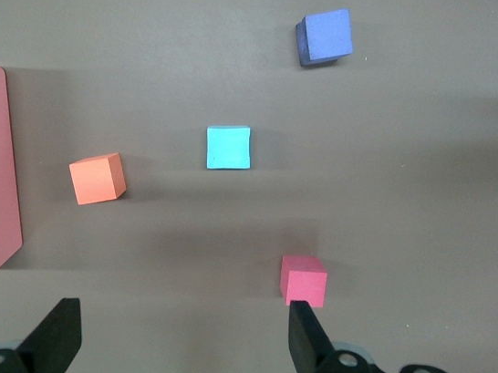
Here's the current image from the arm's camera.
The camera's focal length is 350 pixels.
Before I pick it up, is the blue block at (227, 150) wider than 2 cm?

yes

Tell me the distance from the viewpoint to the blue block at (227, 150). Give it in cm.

50.2 cm

